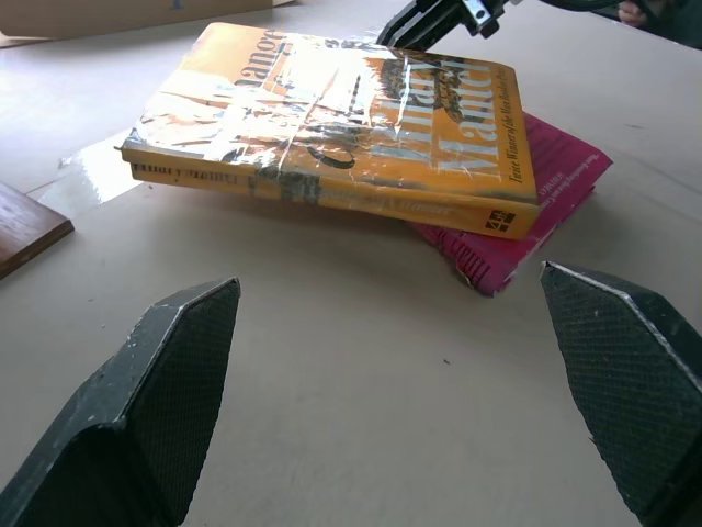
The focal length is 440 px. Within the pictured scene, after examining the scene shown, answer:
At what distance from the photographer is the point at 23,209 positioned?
22.4 centimetres

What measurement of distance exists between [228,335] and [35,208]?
0.649 ft

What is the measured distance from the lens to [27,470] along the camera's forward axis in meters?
0.05

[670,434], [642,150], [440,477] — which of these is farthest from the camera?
[642,150]

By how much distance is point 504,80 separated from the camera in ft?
0.93

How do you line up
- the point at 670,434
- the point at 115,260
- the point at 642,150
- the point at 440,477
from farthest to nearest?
1. the point at 642,150
2. the point at 115,260
3. the point at 440,477
4. the point at 670,434

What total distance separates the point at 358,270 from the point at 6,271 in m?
0.17

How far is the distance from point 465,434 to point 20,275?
217 millimetres

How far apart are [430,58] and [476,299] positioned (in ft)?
0.56

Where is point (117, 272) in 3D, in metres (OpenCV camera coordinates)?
(-0.113, 0.004, 0.209)

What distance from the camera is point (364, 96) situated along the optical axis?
0.26 meters

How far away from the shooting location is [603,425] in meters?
0.08

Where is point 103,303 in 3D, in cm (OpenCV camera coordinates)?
(-11.4, 1.8, 19.7)

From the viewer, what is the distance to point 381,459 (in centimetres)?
16.5

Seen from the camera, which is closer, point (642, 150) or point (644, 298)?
point (644, 298)

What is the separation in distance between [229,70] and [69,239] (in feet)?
0.45

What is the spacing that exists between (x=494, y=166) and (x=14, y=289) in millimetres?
242

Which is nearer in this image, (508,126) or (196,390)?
(196,390)

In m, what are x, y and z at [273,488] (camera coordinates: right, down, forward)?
(-0.028, 0.081, 0.155)

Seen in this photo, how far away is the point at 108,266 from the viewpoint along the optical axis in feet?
0.69

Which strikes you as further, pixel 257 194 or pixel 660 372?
pixel 257 194

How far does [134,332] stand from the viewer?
2.78 inches

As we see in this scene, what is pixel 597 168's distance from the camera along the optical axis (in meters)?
0.27
